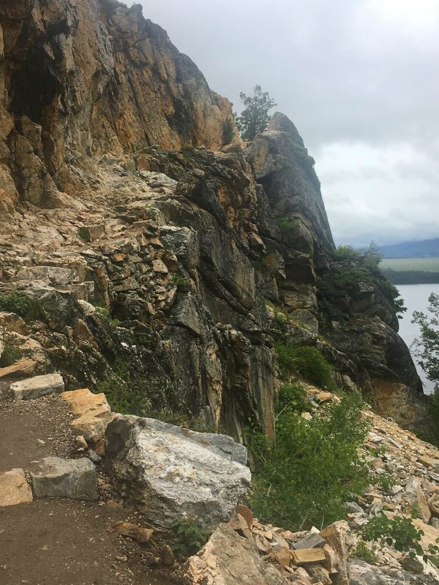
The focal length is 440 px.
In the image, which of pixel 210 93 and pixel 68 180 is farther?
pixel 210 93

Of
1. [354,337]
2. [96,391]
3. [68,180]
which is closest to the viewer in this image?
[96,391]

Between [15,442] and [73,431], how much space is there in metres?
0.60

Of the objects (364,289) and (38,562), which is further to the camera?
(364,289)

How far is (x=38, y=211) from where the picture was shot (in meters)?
11.8

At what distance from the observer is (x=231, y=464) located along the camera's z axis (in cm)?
432

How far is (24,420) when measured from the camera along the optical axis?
5125 mm

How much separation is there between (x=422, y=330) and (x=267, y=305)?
30.6ft

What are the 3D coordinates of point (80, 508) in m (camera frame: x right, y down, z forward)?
(-1.22, 1.88, 3.88)

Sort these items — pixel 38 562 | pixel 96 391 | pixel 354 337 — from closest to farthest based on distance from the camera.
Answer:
pixel 38 562
pixel 96 391
pixel 354 337

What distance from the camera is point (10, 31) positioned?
35.0 ft

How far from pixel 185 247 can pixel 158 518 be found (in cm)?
932

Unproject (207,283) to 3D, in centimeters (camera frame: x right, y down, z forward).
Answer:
(-43, -32, 1502)

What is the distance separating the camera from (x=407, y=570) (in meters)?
4.80

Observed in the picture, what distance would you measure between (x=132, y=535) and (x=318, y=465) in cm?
384

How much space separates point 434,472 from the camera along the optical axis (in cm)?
1402

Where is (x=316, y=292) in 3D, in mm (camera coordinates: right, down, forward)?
(6322, -30, 29187)

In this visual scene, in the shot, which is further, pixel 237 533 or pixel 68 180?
pixel 68 180

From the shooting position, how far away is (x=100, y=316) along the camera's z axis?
8.40m

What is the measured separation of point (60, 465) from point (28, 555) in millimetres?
1112

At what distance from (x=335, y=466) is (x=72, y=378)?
13.9 feet

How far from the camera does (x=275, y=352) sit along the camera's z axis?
63.8 ft

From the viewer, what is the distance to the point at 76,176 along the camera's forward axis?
13.8 m
